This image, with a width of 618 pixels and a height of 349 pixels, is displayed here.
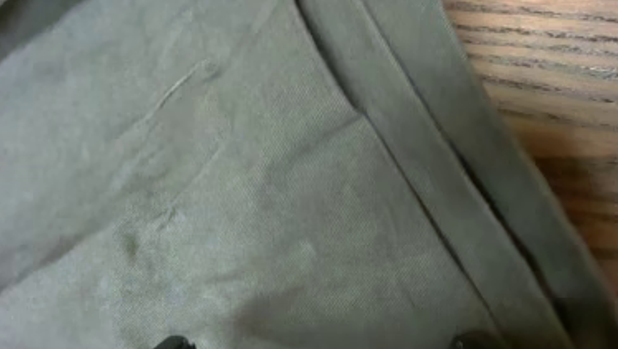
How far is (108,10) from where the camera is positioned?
14.8cm

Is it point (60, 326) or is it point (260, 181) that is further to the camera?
point (60, 326)

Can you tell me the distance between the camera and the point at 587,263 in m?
0.11

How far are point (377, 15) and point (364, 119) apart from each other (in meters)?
0.02

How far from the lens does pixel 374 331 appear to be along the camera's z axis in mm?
118

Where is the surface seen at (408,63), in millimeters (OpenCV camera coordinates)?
(22, -24, 117)

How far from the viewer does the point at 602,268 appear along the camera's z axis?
0.11m

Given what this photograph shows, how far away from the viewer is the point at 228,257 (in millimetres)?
132

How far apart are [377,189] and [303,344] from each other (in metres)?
0.04

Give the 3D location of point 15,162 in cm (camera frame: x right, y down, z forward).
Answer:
(-8.7, -0.3, 16.0)

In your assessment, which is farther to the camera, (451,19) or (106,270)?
(106,270)

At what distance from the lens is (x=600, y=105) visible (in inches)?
4.29

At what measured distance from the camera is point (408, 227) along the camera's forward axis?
0.381ft

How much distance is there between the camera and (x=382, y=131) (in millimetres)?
119

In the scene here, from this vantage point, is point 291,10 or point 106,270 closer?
point 291,10

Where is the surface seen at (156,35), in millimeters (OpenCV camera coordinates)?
(-40, -37, 142)

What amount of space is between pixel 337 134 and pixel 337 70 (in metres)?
0.01

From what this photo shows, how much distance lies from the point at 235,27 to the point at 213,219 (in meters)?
0.05

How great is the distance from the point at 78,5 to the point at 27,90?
0.099ft

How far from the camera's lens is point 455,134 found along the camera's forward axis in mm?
114

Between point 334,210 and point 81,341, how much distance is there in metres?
0.08
